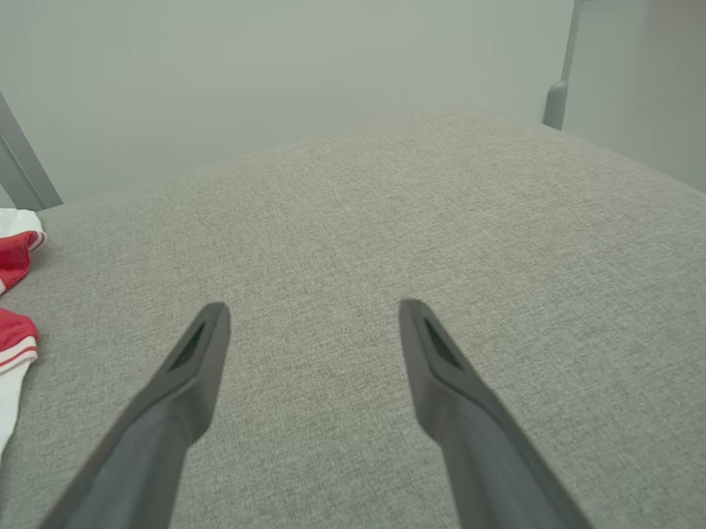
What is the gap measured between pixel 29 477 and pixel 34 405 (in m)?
0.040

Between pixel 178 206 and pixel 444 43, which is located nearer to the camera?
pixel 178 206

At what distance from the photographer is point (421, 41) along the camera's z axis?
29.69 inches

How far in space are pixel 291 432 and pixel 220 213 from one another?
0.201 metres

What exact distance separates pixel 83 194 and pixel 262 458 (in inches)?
27.05

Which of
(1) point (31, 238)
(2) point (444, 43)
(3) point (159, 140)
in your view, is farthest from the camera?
(2) point (444, 43)

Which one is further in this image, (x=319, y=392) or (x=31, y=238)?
(x=31, y=238)

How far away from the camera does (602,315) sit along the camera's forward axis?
228mm

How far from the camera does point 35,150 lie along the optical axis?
61.7 cm

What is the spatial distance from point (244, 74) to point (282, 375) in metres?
0.610

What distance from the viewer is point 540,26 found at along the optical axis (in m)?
0.821

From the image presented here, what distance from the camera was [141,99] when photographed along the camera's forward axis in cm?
63.8

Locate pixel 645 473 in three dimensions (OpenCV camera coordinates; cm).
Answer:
(11.1, 7.9, 17.0)

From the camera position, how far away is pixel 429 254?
0.885 feet

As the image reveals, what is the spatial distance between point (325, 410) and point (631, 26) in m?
3.157

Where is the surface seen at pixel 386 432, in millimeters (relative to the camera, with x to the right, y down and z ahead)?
(14, 71, 182)

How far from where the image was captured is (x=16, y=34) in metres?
0.534

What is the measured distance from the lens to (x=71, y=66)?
579 mm

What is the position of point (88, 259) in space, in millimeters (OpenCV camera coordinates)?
(-194, -4, 290)

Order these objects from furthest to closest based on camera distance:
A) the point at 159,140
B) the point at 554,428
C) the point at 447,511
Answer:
1. the point at 159,140
2. the point at 554,428
3. the point at 447,511

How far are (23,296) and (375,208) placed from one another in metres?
0.253

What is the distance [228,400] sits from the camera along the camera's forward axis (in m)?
0.194

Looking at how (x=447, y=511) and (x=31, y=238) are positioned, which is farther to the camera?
(x=31, y=238)
